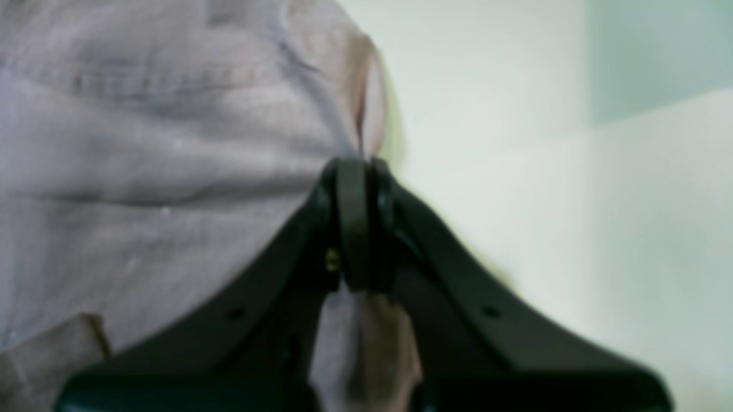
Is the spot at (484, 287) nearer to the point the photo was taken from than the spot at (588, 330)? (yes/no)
yes
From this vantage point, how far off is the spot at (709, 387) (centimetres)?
about 10.7 centimeters
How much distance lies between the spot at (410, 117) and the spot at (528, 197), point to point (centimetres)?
about 5.2 centimeters
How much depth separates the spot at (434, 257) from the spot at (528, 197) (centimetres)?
about 4.0 centimeters
